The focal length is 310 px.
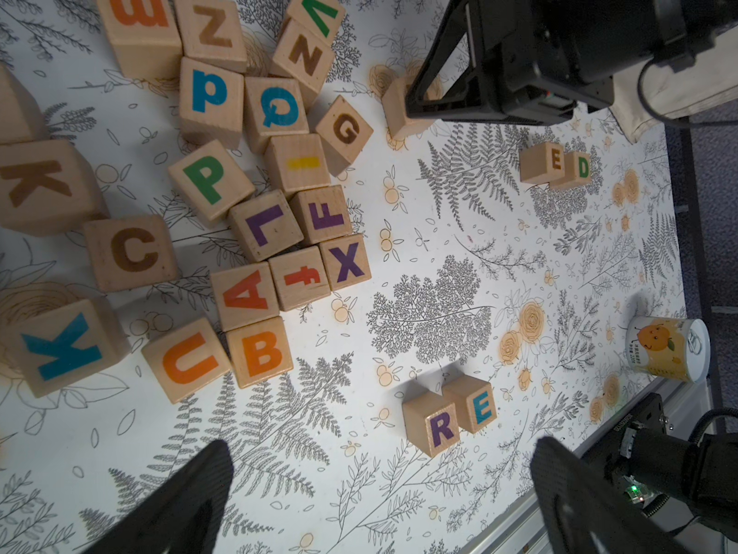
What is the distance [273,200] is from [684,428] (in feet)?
2.346

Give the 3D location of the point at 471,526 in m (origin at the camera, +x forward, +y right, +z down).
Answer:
(0.279, 0.093, 0.210)

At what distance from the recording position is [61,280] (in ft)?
0.517

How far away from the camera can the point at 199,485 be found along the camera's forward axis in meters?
0.086

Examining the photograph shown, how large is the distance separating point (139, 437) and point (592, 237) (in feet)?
1.561

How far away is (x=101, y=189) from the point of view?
0.165 meters

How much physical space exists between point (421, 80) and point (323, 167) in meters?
0.083

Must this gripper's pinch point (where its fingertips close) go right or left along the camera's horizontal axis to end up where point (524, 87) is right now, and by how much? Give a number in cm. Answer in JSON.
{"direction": "right", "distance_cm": 7.0}

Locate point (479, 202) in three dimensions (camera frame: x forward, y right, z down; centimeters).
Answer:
(29.4, 10.6, -6.7)

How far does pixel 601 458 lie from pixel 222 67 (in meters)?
0.516

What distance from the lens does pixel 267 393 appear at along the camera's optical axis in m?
0.201

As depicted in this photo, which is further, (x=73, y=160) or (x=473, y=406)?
(x=473, y=406)

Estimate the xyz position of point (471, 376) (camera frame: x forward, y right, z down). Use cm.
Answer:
(28.3, 9.5, 8.5)

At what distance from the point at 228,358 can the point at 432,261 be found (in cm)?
17.2

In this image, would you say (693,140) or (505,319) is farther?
(693,140)

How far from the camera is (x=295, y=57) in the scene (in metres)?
0.184

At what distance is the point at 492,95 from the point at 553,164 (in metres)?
0.193

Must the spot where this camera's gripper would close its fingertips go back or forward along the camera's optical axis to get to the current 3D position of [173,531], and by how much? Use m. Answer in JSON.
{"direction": "back", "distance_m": 0.020}

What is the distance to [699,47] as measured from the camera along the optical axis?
0.115 m

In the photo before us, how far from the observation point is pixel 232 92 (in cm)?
16.8

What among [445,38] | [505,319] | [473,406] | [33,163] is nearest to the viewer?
[33,163]

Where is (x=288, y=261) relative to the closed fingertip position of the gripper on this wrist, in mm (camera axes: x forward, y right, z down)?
(84, -49, -58)

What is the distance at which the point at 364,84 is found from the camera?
0.783 feet

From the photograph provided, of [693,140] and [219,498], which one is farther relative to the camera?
[693,140]

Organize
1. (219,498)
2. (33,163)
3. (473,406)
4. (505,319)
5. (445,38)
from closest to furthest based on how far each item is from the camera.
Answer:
(219,498)
(33,163)
(445,38)
(473,406)
(505,319)

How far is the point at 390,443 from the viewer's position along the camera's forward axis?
0.795ft

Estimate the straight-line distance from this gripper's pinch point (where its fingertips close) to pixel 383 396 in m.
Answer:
0.149
